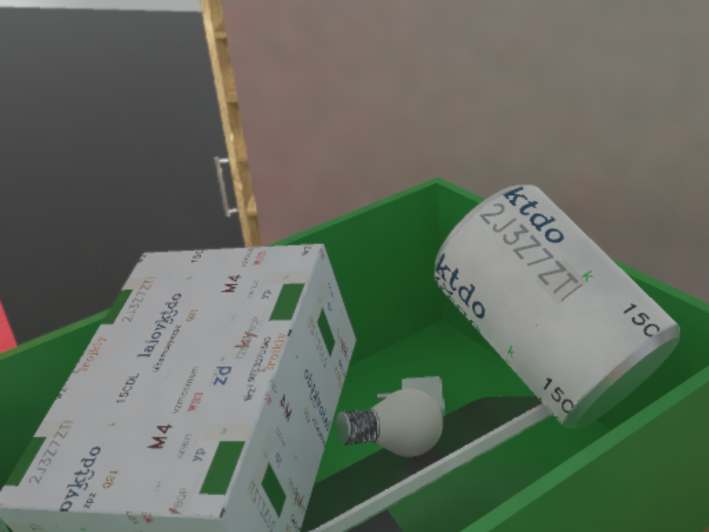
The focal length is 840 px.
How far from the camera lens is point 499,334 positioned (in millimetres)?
412

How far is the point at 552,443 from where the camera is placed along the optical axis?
0.523 meters

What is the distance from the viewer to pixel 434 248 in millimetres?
615

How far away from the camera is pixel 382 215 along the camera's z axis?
572 mm

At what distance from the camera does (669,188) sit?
2.325 feet

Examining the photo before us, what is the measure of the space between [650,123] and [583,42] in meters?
0.087

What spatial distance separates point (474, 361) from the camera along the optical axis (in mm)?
602

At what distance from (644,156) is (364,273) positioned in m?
0.283

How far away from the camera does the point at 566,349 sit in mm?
385

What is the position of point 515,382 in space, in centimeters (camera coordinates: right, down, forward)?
(11.2, 8.1, 57.8)

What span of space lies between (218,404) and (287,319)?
0.052 meters

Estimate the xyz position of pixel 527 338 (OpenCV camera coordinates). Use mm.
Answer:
(83, 35, 397)

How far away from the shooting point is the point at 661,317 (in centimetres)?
38.9

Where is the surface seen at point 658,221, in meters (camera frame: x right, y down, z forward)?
(0.265, -0.039, 0.727)

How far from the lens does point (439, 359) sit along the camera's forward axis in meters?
0.608
